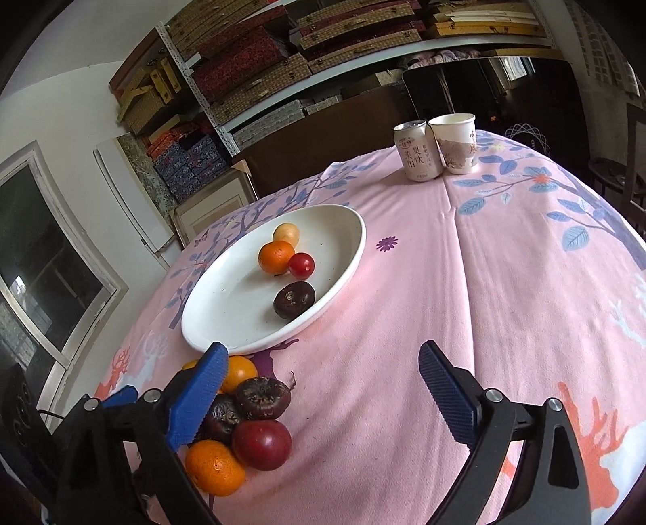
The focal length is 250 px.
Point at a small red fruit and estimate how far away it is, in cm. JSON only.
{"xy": [302, 265], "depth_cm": 26.5}
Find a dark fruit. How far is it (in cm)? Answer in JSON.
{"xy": [294, 299], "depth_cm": 22.5}
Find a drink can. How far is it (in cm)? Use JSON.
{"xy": [417, 151], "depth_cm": 31.3}
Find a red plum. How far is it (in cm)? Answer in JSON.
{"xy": [261, 444], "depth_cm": 12.5}
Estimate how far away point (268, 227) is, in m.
0.391
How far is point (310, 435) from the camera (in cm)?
15.0
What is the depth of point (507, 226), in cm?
19.4
